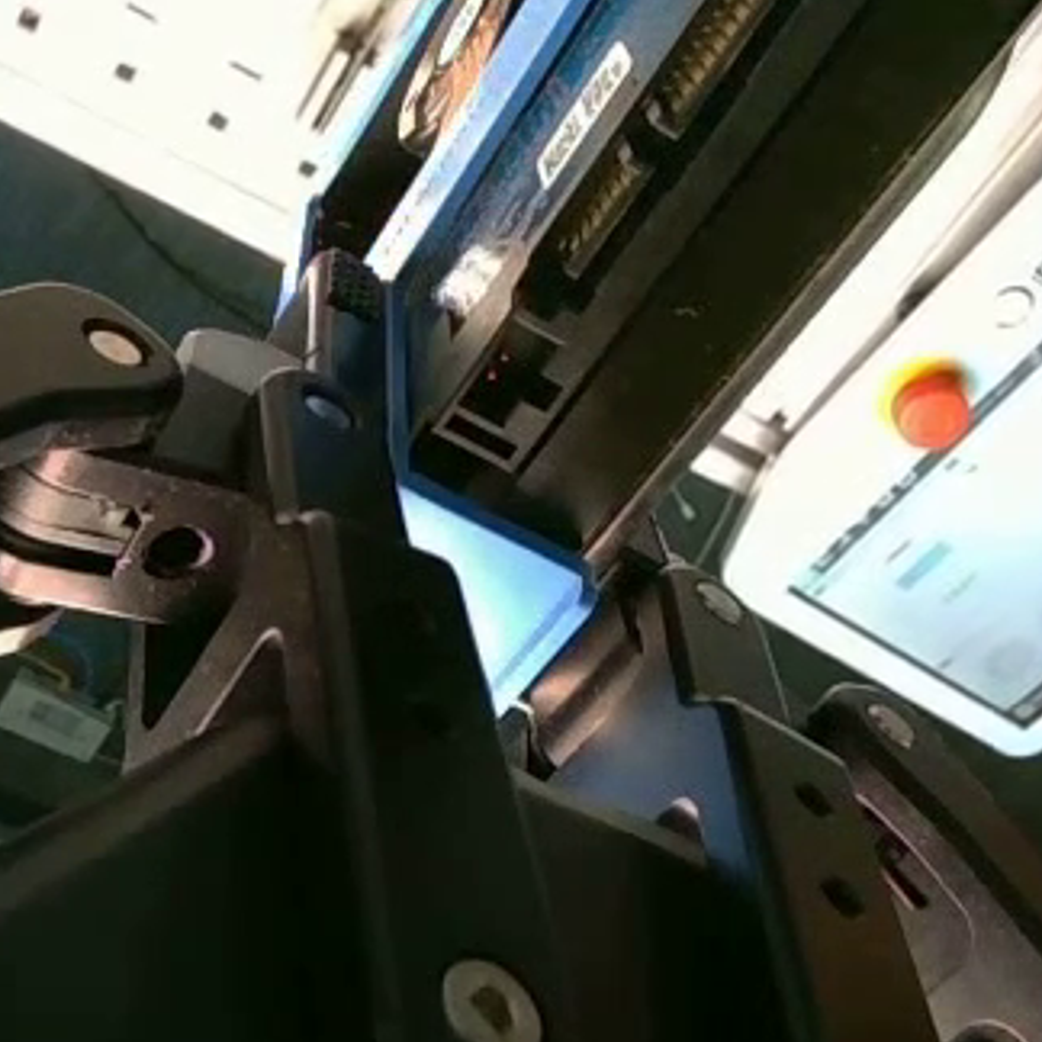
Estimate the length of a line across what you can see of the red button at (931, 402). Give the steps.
Actual size ≈ 3.2 cm
Edge pixels: (931, 368), (931, 448)
Size in pixels = 448 - 368 = 80 px
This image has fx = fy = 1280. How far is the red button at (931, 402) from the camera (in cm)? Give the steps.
Depth = focal length × actual size / size in pixels = 1280 × 3.2 / 80 = 51.2 cm
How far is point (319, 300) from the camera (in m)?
0.150
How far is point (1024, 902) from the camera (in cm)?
10.7
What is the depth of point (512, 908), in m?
0.075
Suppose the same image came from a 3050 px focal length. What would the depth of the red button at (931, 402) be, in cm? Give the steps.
Depth = focal length × actual size / size in pixels = 3050 × 3.2 / 80 = 122.0 cm
